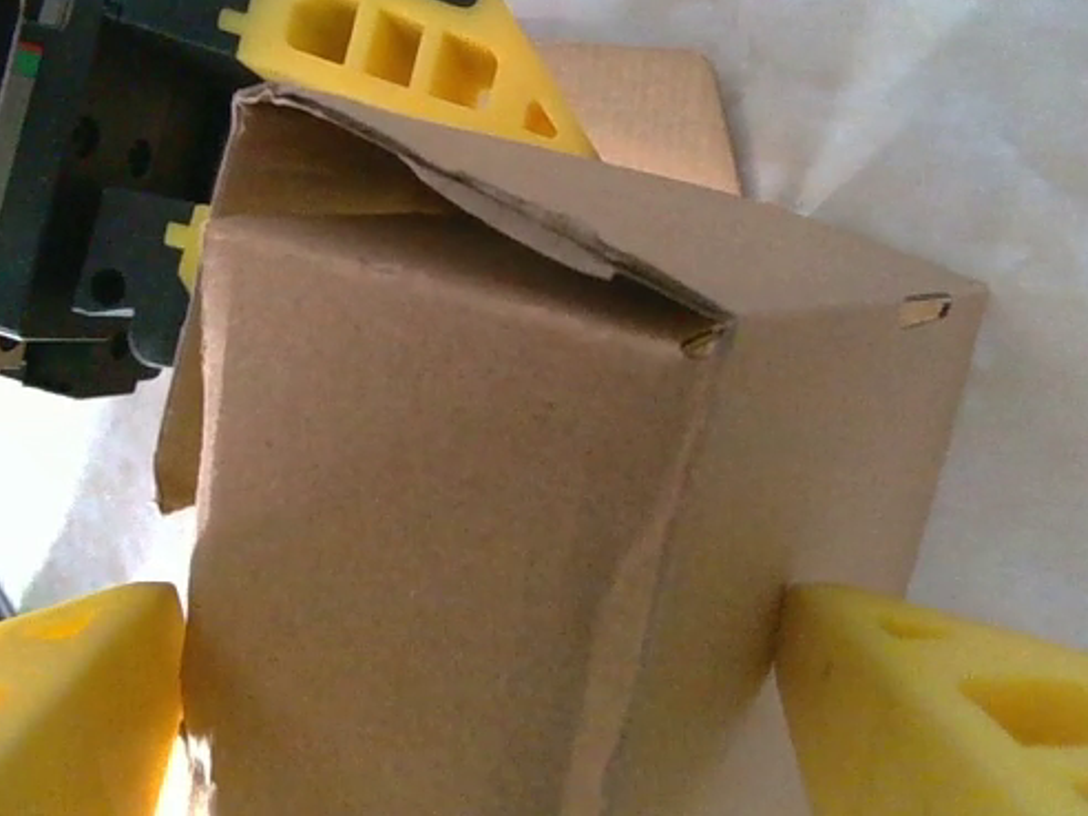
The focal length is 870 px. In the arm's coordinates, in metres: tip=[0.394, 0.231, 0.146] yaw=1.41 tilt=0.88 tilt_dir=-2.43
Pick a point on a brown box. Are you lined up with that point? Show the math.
Brown box: pixel (538, 410)
Spot straight below the gripper: (483, 627)
Gap right in the picture ~ 0.017 m
Gap up in the picture ~ 0.025 m
Picture right, in the arm's axes = (cos(yaw), sin(yaw)) = (cos(1.41), sin(1.41)) = (0.160, 0.987)
Picture up, in the arm's axes = (-sin(yaw), cos(yaw)) = (-0.987, 0.160)
Move = gap right * picture right + gap up * picture up = 0.017 * (0.160, 0.987) + 0.025 * (-0.987, 0.160) = (-0.022, 0.021) m
Goal = tip + move = (0.394, 0.231) + (-0.022, 0.021) = (0.372, 0.252) m
Length of the move = sqrt((-0.022)**2 + 0.021**2) = 0.030 m
Lined up (within 0.02 m)? 0.030 >= 0.02, so no
